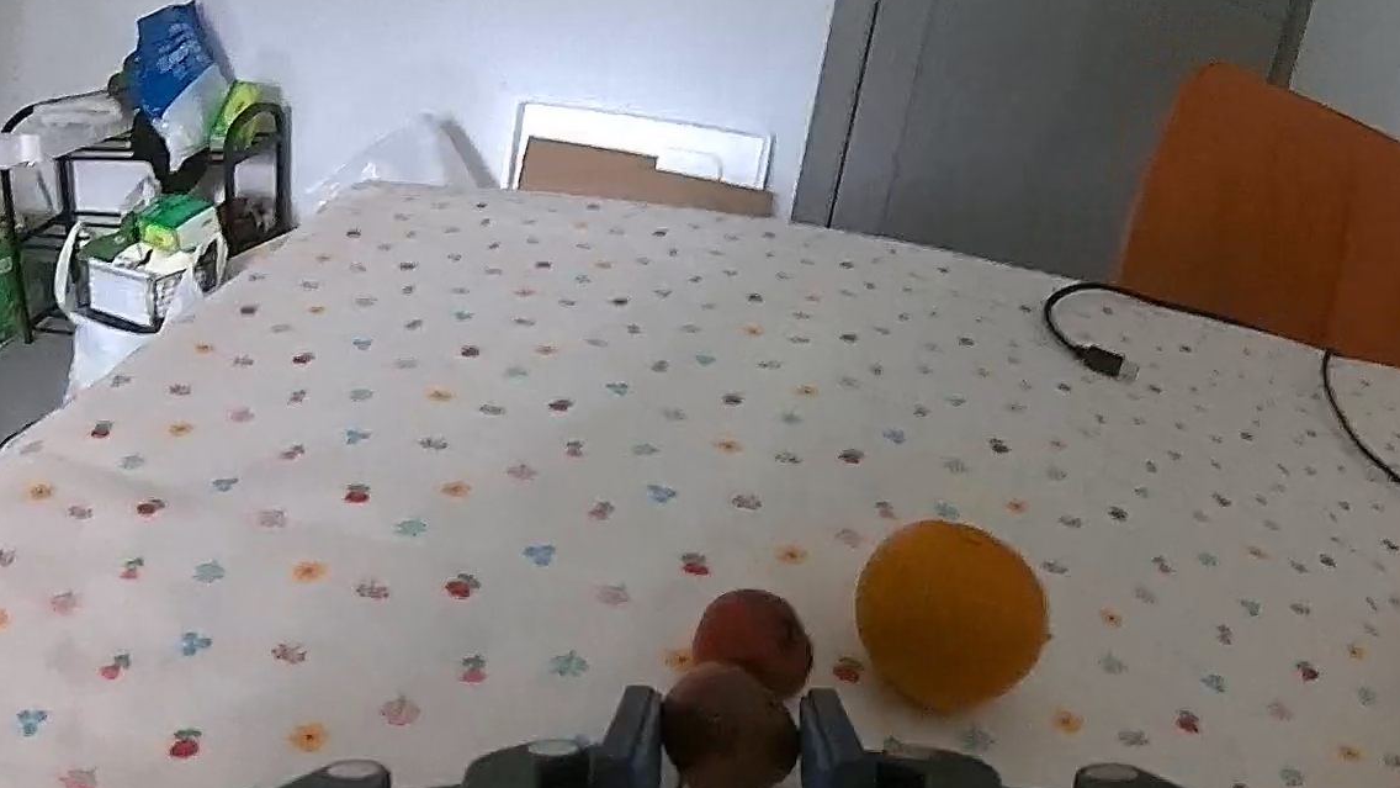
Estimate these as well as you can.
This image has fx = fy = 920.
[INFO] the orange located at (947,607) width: 4.2 centimetres
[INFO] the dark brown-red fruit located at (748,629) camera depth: 18.0 centimetres
